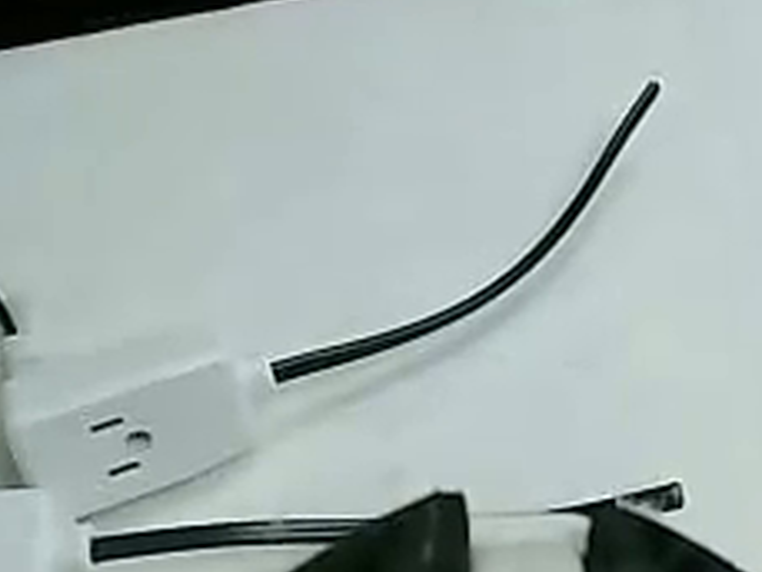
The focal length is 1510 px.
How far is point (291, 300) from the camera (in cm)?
38.2
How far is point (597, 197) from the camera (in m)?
0.398
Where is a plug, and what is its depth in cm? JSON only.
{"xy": [114, 424], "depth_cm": 32.5}
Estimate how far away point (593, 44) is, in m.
0.443
